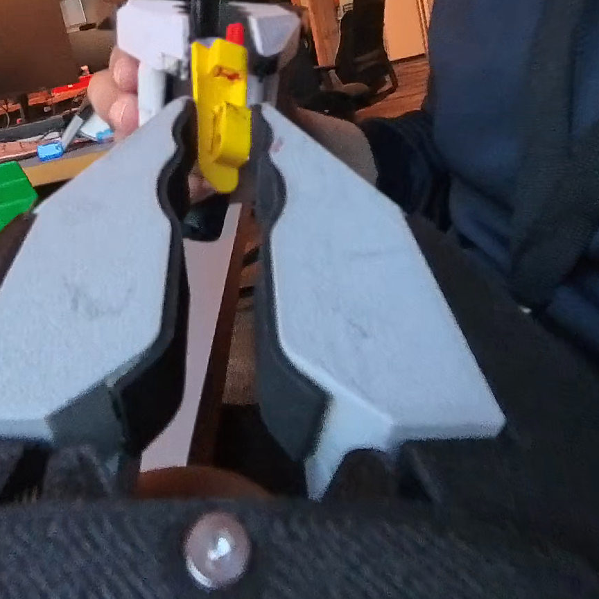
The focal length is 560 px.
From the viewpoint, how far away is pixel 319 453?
0.08m

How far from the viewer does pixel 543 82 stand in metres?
0.21

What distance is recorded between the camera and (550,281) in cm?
22.1

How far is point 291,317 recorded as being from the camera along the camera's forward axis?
0.263ft

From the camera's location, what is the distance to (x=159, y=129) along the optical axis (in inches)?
4.30

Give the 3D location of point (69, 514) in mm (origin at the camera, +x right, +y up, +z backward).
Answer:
(-22, -19, -56)

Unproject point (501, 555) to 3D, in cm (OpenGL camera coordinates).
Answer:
(1.7, -2.1, -6.0)

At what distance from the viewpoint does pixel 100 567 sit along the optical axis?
0.05 m

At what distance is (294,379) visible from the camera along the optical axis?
2.94 inches

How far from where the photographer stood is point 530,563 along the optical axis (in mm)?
60

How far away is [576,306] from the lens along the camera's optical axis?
0.21m
